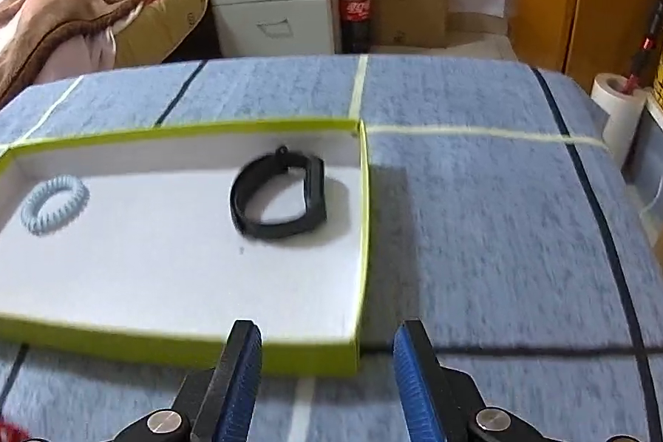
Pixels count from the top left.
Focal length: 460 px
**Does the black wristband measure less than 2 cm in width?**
No.

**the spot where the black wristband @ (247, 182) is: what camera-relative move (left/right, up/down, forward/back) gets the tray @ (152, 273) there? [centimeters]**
Right 4.8 cm, then up 5.0 cm, then forward 2.7 cm.

